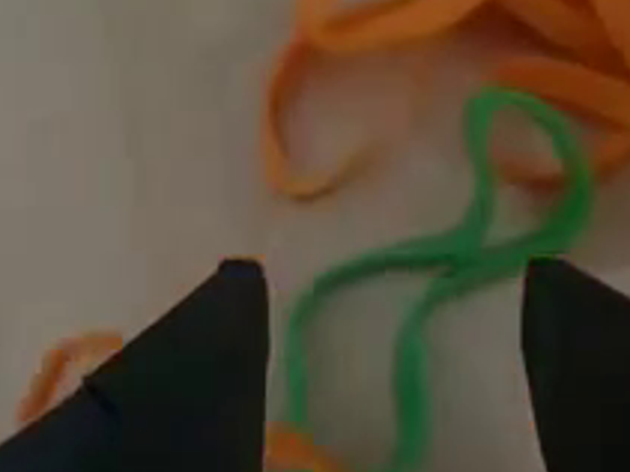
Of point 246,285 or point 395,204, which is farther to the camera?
point 395,204

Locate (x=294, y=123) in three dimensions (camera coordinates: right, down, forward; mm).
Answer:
(-3, -19, 158)

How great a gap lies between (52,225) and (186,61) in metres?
0.035

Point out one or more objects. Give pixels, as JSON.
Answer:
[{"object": "single green band", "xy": [437, 288]}]

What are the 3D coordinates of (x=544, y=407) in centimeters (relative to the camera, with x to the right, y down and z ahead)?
(2.3, 1.7, 10.0)

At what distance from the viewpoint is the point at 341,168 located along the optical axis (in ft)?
0.509

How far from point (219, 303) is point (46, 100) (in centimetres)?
8.4

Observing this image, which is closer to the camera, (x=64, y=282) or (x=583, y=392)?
(x=583, y=392)

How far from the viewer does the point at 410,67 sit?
15.9 centimetres

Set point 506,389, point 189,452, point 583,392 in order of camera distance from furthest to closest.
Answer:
point 506,389 → point 583,392 → point 189,452

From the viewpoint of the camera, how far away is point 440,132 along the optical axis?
0.156m

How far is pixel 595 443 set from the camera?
88mm

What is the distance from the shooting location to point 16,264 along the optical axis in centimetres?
15.4

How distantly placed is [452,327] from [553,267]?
0.045 meters

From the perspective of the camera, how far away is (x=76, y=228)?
15.5 cm

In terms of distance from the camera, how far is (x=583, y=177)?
0.495 ft

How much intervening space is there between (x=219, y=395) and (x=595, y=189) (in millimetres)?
92

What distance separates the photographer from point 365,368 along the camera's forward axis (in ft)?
0.479
